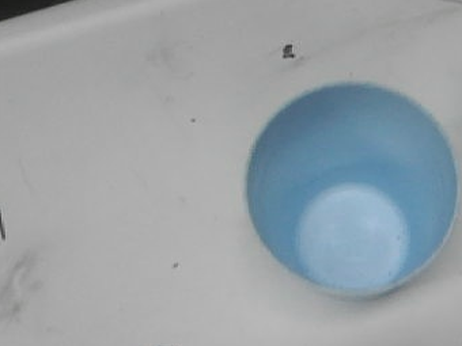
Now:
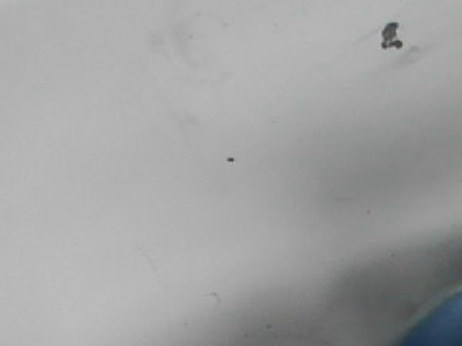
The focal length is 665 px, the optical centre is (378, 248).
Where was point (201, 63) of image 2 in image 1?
[176, 68]
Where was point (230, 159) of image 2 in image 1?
[192, 119]
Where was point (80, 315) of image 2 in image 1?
[97, 214]
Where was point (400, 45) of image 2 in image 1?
[293, 56]
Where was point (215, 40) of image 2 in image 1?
[185, 56]
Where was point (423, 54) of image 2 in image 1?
[307, 61]
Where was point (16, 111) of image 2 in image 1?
[63, 98]
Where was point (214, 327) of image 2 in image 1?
[181, 218]
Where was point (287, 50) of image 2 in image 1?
[227, 60]
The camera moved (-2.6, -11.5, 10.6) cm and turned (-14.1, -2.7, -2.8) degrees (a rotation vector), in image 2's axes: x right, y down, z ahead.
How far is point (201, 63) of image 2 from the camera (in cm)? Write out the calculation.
Same point in image 1: (176, 68)
Lens distortion: small
Corrected for the turn = (176, 68) rotated by (14.1, 2.7, 2.8) degrees = (204, -131)
Parallax in y = -131 - 63 = -194 px
Pixels from centre = -131 - 248 = -379 px
Depth = (focal length * move down - pixels from centre * move ahead) / parallax = (665 * (-11.5) - (-379) * 10.6) / (-194) = (-7647.5 - (-4017.4)) / (-194) = -3630.1 / (-194) = 18.7 cm
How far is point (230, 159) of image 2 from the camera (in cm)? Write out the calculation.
Same point in image 1: (192, 119)
Lens distortion: small
Corrected for the turn = (192, 119) rotated by (14.1, 2.7, 2.8) degrees = (222, -70)
Parallax in y = -70 - 159 = -229 px
Pixels from centre = -70 - 248 = -318 px
Depth = (focal length * move down - pixels from centre * move ahead) / parallax = (665 * (-11.5) - (-318) * 10.6) / (-229) = (-7647.5 - (-3370.8)) / (-229) = -4276.7 / (-229) = 18.7 cm
